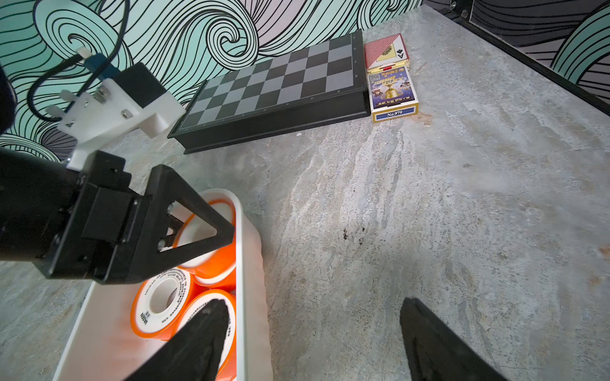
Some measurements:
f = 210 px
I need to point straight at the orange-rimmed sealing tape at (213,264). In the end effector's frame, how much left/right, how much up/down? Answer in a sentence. Shift 9 cm to the left and 6 cm down.
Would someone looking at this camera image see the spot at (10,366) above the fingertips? No.
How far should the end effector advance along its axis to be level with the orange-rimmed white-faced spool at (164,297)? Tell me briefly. 9 cm along the approach axis.
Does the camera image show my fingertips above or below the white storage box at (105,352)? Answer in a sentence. In the camera image, the fingertips are above the white storage box at (105,352).
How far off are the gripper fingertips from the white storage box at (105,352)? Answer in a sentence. That's about 22 cm.
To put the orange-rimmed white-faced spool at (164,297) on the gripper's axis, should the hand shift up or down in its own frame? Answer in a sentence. Move down.
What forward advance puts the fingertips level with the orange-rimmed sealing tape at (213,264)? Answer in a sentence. That'd be 9 cm.
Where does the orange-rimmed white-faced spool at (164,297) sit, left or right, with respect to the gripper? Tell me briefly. Going by the photo, left.
